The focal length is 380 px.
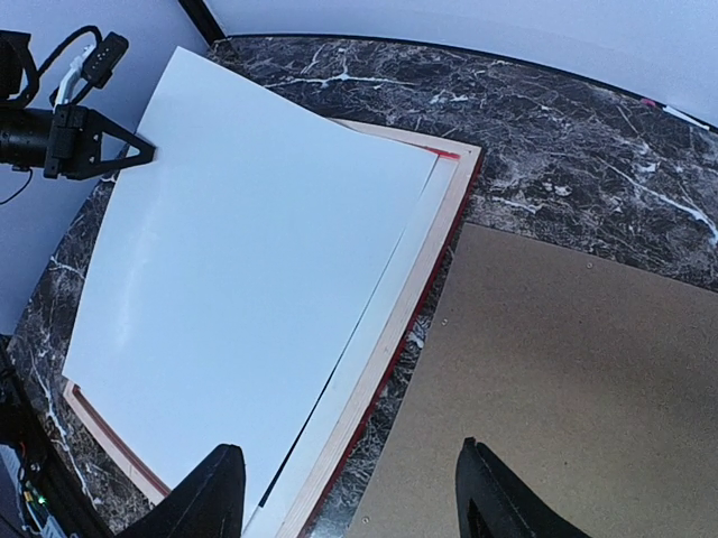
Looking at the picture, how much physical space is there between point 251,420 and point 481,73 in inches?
17.55

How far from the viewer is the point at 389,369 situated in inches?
11.52

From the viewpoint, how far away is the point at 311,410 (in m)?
0.299

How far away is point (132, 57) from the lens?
1.812 feet

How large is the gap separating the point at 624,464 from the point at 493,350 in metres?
0.142

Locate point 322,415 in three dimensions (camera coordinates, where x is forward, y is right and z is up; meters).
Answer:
(0.292, -0.021, -0.116)

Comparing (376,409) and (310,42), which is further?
(310,42)

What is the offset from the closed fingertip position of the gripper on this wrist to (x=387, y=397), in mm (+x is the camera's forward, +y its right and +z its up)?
(197, 30, -48)

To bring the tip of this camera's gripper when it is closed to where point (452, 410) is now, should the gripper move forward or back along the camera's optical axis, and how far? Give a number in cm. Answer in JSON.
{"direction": "forward", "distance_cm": 17.3}

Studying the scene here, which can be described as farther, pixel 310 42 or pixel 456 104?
pixel 310 42

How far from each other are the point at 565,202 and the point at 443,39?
293 mm

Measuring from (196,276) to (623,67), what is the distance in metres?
0.528

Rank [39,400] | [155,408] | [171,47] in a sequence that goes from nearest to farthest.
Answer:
[155,408], [39,400], [171,47]

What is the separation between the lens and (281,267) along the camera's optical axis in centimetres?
35.2

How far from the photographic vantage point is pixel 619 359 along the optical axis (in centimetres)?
24.0

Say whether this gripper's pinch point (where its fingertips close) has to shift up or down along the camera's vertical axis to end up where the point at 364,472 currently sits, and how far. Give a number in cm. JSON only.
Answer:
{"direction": "down", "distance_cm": 10.4}

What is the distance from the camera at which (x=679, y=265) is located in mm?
251

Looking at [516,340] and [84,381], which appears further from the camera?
[84,381]

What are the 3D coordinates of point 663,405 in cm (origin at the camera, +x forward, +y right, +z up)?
(21.4, 24.2, -10.4)

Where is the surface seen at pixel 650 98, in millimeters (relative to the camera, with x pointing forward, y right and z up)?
(330, 361, 206)

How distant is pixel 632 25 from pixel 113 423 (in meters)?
0.705

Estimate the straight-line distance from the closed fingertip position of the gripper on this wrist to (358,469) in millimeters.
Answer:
206

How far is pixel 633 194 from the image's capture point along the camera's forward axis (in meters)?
0.288

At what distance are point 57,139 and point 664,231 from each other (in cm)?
53.9

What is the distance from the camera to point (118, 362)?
1.205 ft

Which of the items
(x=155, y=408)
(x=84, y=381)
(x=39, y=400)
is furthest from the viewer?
(x=39, y=400)

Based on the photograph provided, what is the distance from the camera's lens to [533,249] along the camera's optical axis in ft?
0.968
